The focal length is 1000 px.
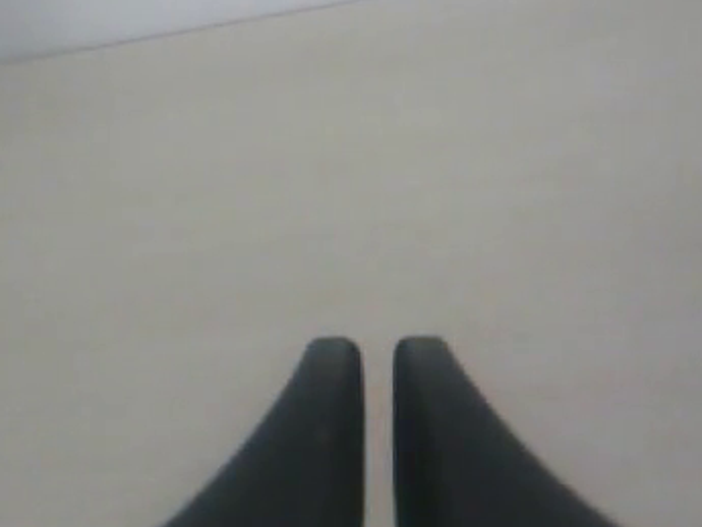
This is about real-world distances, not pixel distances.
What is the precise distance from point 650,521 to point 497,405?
0.068 meters

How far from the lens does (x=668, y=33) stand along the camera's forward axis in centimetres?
54.8

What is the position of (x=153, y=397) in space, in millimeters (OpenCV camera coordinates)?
(-78, 53, 406)

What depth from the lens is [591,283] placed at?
0.402 m

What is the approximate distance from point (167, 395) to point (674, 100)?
283mm

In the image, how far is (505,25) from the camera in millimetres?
602

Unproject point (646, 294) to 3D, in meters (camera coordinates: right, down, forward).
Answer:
(0.115, 0.012, 0.391)

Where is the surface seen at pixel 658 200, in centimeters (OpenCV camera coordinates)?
(13.4, -2.8, 43.4)

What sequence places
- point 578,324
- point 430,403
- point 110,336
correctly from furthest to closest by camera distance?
point 110,336 > point 578,324 > point 430,403

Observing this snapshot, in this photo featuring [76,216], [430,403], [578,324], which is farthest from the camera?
[76,216]

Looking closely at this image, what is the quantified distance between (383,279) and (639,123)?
15.7 centimetres

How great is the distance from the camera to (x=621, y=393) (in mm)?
354

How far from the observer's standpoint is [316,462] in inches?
3.29

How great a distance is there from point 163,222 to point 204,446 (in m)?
0.160

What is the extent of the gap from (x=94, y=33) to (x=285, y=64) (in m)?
0.161

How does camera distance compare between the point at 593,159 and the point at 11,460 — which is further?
the point at 593,159

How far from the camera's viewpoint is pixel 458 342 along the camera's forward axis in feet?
1.280

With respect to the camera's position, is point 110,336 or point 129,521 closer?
point 129,521

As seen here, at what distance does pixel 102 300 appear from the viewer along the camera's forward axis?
1.529 ft

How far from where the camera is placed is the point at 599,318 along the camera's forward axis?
0.385 metres

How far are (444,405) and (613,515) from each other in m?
0.243

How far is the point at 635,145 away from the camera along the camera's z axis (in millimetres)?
470

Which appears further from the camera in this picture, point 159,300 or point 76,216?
point 76,216
